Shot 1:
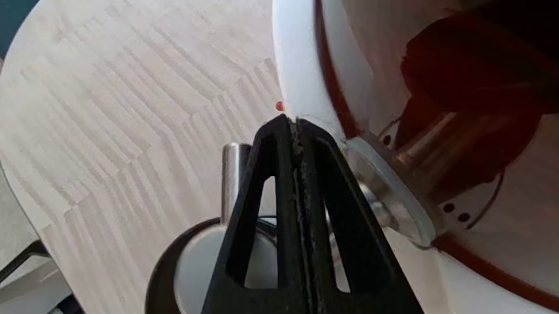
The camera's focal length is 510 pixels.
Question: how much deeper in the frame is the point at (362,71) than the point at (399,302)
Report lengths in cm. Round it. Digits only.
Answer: 4

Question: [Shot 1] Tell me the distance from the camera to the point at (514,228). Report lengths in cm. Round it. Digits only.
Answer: 12

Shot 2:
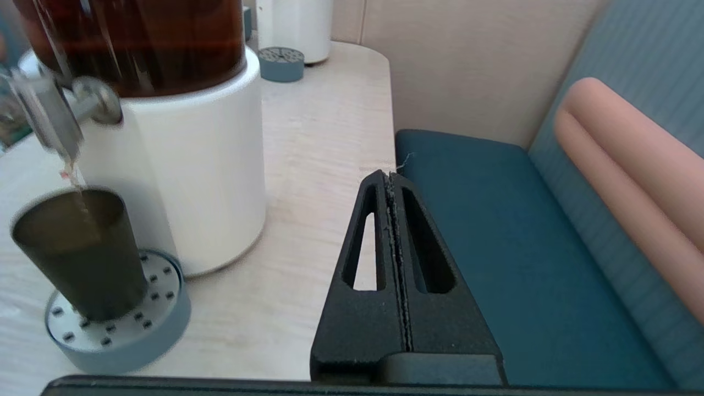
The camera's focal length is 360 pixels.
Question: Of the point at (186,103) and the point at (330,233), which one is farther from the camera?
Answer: point at (330,233)

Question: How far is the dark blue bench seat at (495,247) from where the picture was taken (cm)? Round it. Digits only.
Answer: 95

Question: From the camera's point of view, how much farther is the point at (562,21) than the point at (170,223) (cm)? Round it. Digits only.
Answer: 80

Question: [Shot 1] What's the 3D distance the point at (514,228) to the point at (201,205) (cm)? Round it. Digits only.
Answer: 28

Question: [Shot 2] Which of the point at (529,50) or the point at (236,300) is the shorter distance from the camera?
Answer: point at (236,300)

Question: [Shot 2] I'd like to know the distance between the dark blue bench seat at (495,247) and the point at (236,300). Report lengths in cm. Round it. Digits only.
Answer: 74

